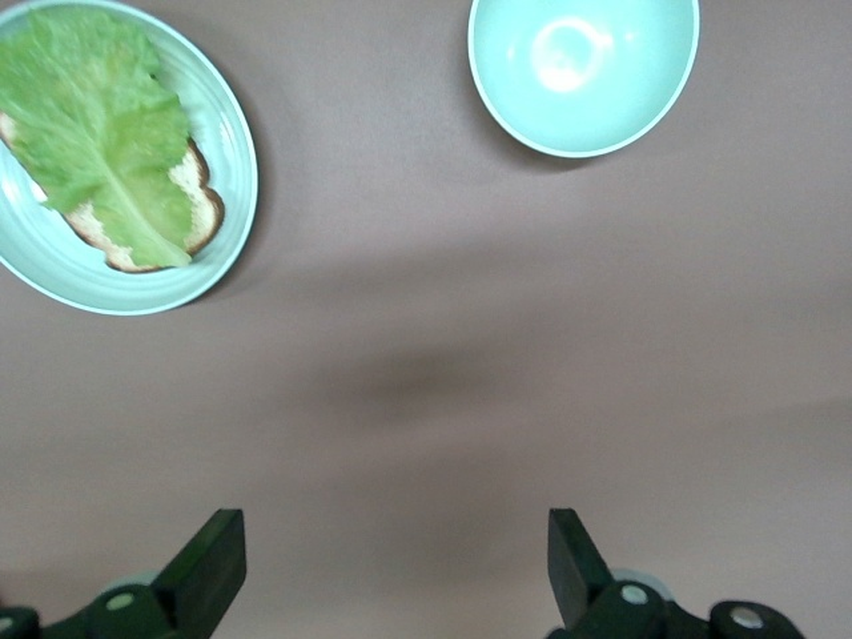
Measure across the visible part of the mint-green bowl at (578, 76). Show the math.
Physical span ≈ 12.6 cm
Edge pixels: (474, 78), (686, 78)
Apparent span = 686 - 474 = 212 px
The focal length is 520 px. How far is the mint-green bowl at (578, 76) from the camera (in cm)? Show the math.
Distance = focal length × physical span / apparent span = 520 × 12.6 / 212 = 30.9 cm
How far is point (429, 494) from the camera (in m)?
0.44
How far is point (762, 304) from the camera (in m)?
0.40
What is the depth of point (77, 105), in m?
0.32
